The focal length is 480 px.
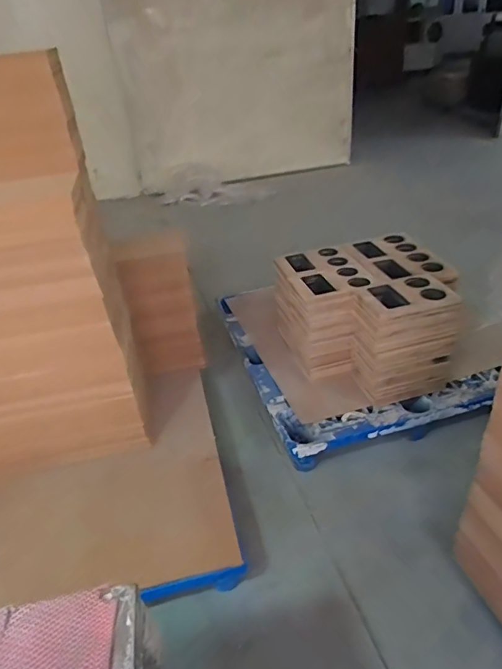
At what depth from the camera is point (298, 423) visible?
154.7 centimetres

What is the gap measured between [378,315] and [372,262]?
28.1cm

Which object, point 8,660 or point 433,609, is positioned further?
point 433,609

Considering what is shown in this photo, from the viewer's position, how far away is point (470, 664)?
3.107 feet

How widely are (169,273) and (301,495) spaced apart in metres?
0.829

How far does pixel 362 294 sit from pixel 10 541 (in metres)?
1.223

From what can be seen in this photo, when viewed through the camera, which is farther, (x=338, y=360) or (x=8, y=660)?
(x=338, y=360)

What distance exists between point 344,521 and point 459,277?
33.54 inches

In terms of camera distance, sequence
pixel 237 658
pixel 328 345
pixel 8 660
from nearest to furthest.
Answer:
pixel 8 660 → pixel 237 658 → pixel 328 345

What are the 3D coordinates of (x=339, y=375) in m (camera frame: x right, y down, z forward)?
(0.300, 0.144, 1.603)

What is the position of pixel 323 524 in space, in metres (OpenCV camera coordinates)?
(0.209, 0.552, 1.322)

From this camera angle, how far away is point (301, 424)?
154.5 cm

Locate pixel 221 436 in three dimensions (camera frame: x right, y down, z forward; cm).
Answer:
(-10.4, 36.7, 168.5)

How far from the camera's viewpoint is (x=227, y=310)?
2.107 m

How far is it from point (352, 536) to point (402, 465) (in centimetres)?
32.9

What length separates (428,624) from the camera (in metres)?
1.040

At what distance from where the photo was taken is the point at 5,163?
3.810 ft

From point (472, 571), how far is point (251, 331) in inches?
52.21

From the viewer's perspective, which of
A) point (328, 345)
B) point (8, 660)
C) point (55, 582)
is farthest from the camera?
point (328, 345)

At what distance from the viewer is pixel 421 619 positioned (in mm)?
1053

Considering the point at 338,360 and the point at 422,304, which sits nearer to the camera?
the point at 422,304

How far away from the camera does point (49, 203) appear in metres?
1.104

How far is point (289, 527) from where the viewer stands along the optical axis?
134.4 centimetres
